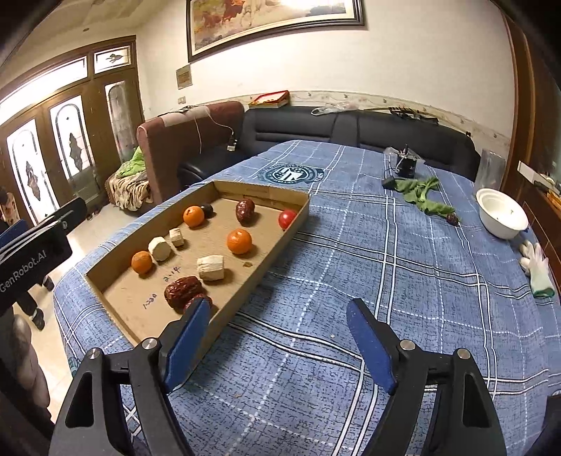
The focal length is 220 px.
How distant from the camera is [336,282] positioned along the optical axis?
238mm

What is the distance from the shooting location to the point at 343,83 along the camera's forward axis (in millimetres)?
1213

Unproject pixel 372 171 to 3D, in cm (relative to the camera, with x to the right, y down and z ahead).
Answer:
(25.1, -18.5, 50.4)

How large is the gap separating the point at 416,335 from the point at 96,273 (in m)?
0.400

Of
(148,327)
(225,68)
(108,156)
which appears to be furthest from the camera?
(108,156)

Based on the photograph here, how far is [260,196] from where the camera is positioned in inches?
14.58

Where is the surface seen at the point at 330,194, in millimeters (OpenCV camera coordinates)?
(101, -90, 395)

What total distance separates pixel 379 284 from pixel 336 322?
0.078 metres

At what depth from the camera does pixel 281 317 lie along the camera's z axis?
20.7cm

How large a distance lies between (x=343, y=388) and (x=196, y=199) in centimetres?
36.7

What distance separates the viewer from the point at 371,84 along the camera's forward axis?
1114 millimetres

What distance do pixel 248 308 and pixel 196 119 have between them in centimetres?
163.4

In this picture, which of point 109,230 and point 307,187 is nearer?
point 307,187

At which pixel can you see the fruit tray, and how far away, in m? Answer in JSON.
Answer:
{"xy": [280, 242], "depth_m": 0.253}

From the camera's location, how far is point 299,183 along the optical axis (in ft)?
1.466

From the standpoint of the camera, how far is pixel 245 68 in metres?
1.486

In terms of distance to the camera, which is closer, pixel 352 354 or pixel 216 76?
pixel 352 354

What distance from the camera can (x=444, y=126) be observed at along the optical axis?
95.6 centimetres
